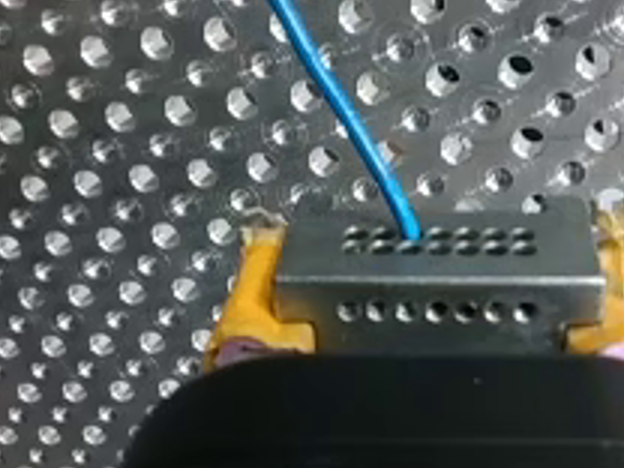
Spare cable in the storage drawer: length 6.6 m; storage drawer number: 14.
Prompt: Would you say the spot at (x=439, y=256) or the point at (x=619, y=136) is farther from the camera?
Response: point at (x=619, y=136)

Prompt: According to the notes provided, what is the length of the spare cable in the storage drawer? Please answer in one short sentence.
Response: The spare cable is 6.6 m long.

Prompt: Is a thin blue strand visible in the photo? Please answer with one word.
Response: Yes

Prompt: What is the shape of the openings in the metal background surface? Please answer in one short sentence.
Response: The openings are round.

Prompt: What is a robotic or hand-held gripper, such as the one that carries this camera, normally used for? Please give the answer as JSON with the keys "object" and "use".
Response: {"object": "gripper", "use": "grasping and holding objects"}

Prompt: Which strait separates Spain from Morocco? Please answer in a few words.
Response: The Strait of Gibraltar

